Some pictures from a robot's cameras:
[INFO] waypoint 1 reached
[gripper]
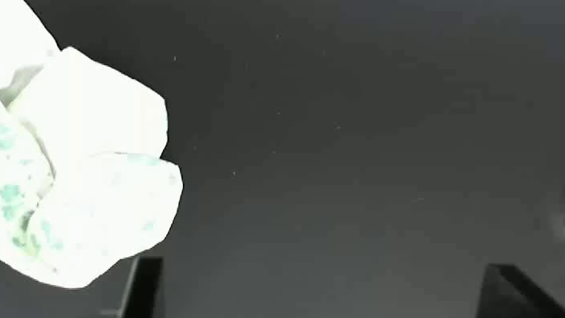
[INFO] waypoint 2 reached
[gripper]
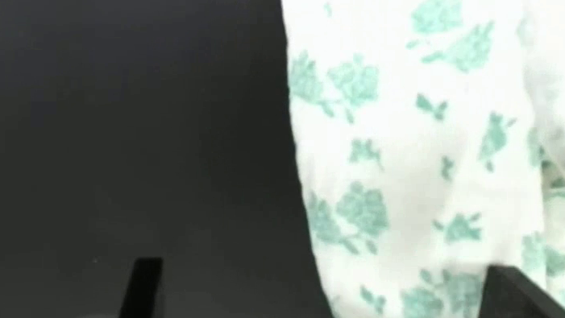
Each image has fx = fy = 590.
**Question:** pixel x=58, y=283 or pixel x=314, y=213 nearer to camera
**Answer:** Pixel x=314, y=213.

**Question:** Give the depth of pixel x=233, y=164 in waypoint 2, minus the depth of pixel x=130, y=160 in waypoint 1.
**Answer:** -20.6 centimetres.

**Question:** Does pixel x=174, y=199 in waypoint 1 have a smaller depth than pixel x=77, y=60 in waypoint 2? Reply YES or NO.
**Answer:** NO.

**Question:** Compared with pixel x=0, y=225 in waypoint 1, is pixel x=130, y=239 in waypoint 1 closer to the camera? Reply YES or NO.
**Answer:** NO.

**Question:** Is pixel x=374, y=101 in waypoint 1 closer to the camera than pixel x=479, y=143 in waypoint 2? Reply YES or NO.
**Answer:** NO.

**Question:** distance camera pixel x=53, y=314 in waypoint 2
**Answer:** 21.9 centimetres.

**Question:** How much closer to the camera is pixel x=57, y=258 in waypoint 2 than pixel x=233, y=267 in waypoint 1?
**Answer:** 29.4 centimetres.

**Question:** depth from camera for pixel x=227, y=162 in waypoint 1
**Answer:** 44.8 centimetres.

